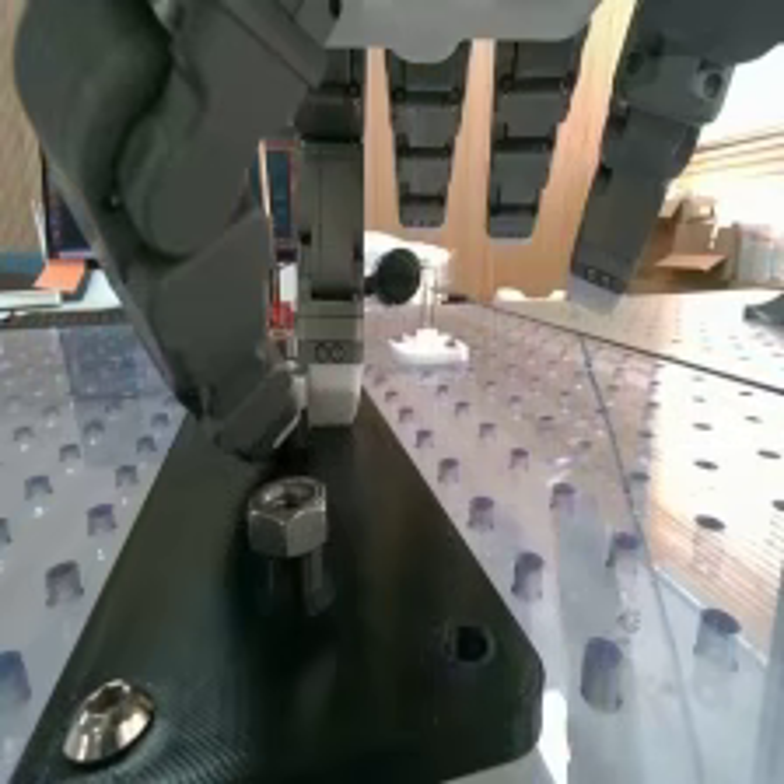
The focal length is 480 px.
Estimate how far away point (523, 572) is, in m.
0.101
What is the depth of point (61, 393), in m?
0.234
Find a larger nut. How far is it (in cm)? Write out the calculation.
Pixel: (288, 519)
Opposite edges: (250, 518), (323, 518)
Span in the image = 323 - 250 = 73 px
Physical span ≈ 1.2 cm
Depth = focal length × physical span / span in the image = 480 × 1.2 / 73 = 7.9 cm
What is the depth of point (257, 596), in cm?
8.4
